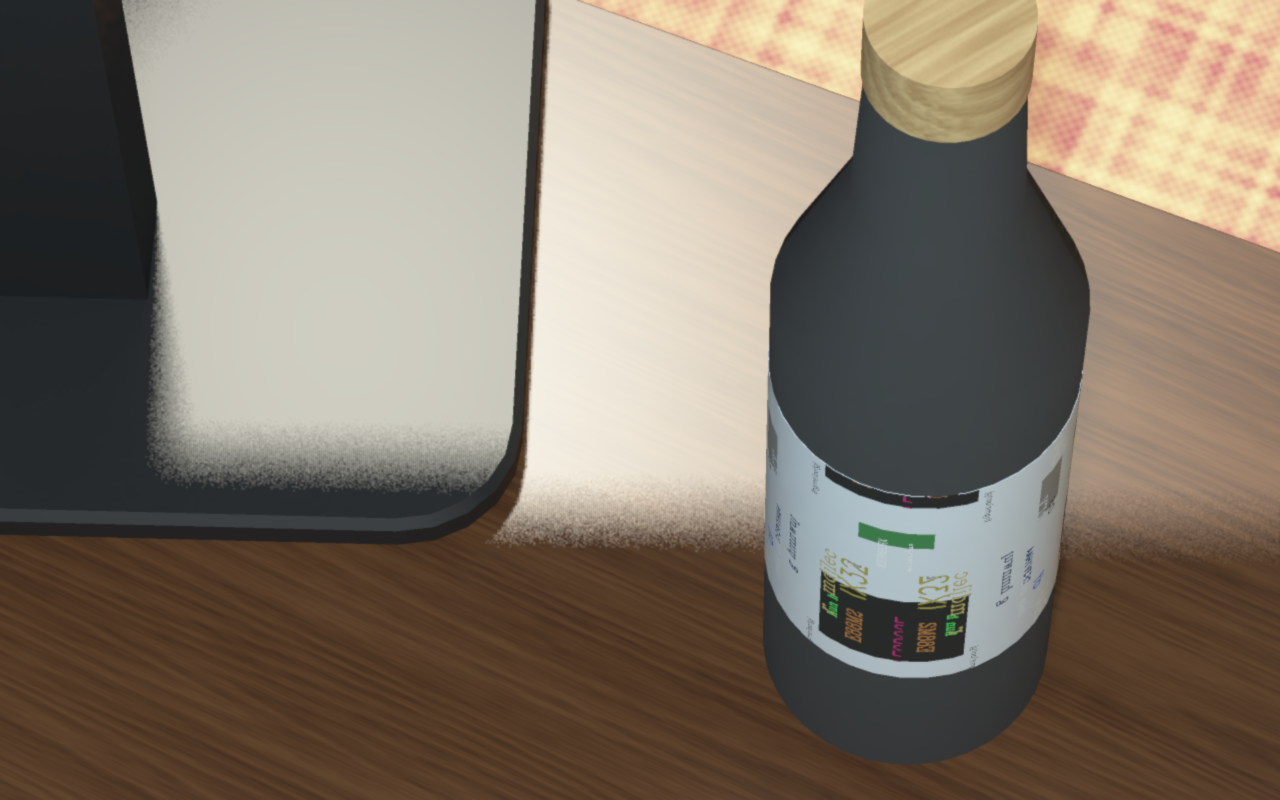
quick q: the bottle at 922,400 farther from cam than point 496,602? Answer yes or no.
no
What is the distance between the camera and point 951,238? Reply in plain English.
The camera is 896 millimeters from point 951,238.
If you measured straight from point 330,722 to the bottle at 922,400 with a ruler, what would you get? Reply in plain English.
Roughly 188 millimeters in a straight line.
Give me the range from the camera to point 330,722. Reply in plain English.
Its depth is about 1055 millimeters.
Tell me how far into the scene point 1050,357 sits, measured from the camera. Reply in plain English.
I'd say 929 millimeters.
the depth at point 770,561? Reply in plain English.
Looks like 1017 millimeters.
